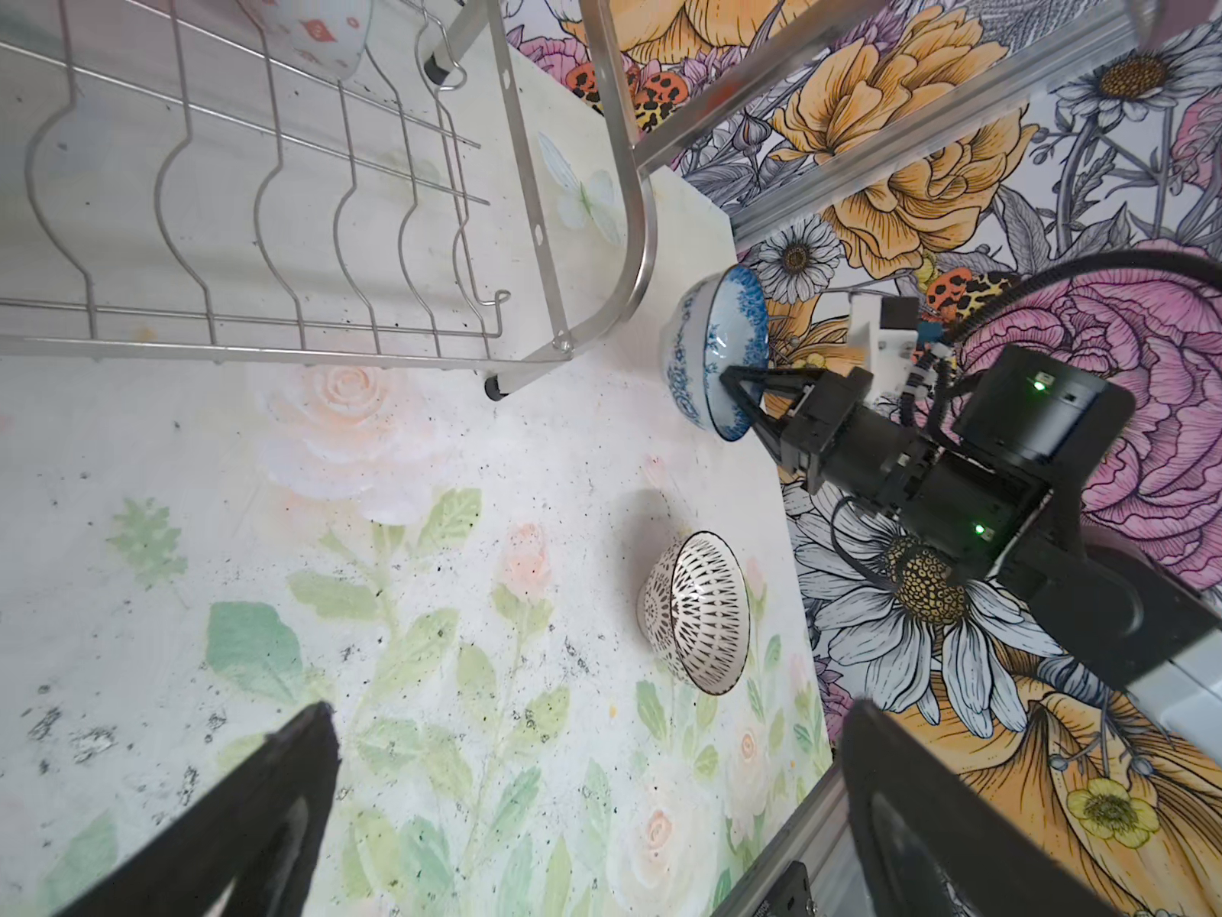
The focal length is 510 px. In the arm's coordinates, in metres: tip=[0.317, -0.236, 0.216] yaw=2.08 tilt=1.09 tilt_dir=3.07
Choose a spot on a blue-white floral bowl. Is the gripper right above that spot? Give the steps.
Blue-white floral bowl: pixel (725, 307)
Going straight down, the gripper lands at: (249, 694)
Error right in the picture ≈ 0.224 m
Error up in the picture ≈ 0.236 m
Picture right, in the arm's axes = (cos(yaw), sin(yaw)) = (cos(2.08), sin(2.08)) = (-0.487, 0.873)
Picture up, in the arm's axes = (-sin(yaw), cos(yaw)) = (-0.873, -0.487)
Move = error right * picture right + error up * picture up = 0.224 * (-0.487, 0.873) + 0.236 * (-0.873, -0.487) = (-0.315, 0.081) m
Goal = tip + move = (0.317, -0.236) + (-0.315, 0.081) = (0.002, -0.155) m
Length of the move = sqrt((-0.315)^2 + 0.081^2) = 0.325 m
Lined up (within 0.02 m)? 0.325 >= 0.02, so no
